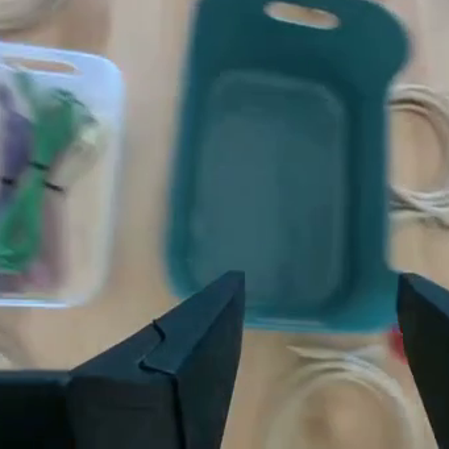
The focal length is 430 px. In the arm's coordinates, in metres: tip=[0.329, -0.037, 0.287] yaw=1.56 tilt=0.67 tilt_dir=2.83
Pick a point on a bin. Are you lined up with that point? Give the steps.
Bin: at (283, 173)
Spot straight below the gripper: (219, 328)
Gap right in the picture ≈ 0.058 m
Gap up in the picture ≈ 0.152 m
Picture right, in the arm's axes = (cos(yaw), sin(yaw)) = (cos(1.56), sin(1.56)) = (0.011, 1.000)
Picture up, in the arm's axes = (-sin(yaw), cos(yaw)) = (-1.000, 0.011)
Move = gap right · picture right + gap up · picture up = 0.058 · (0.011, 1.000) + 0.152 · (-1.000, 0.011) = (-0.151, 0.060) m
New position = tip + move = (0.329, -0.037) + (-0.151, 0.060) = (0.178, 0.023) m
Length of the move = √((-0.151)² + 0.060²) = 0.162 m
Lined up (within 0.02 m)? 0.162 ≥ 0.02, so no
